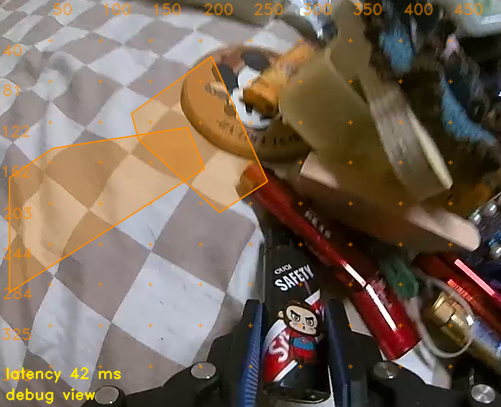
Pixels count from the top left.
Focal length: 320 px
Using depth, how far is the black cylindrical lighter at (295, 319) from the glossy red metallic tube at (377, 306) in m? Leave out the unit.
0.053
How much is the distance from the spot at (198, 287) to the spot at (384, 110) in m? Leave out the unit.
0.107
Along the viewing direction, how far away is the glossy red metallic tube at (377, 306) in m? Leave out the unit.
0.136
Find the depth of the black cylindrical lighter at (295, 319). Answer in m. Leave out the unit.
0.107
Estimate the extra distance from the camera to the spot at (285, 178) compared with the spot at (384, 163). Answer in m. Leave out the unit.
0.032
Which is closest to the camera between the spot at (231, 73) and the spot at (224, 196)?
spot at (224, 196)
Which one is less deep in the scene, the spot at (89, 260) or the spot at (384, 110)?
spot at (384, 110)
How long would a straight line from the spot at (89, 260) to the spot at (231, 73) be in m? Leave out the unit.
0.138
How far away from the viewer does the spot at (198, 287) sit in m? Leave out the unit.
0.136
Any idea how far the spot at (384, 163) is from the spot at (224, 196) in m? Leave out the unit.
0.078
